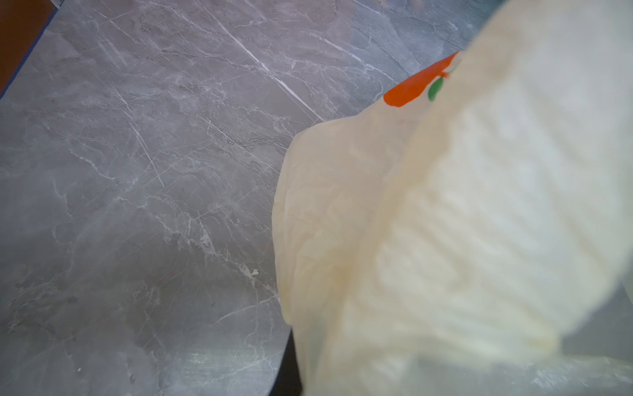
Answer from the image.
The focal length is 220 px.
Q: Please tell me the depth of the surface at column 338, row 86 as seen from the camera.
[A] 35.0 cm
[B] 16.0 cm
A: [A]
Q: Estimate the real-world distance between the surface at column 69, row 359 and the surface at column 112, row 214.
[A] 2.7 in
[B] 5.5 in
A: [B]
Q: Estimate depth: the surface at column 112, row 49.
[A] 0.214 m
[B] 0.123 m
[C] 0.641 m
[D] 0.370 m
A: [D]
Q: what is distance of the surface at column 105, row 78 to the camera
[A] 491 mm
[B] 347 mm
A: [B]
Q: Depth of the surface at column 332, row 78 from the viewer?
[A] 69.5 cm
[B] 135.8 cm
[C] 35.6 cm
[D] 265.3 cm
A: [C]
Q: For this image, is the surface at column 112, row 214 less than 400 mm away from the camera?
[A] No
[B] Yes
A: [B]
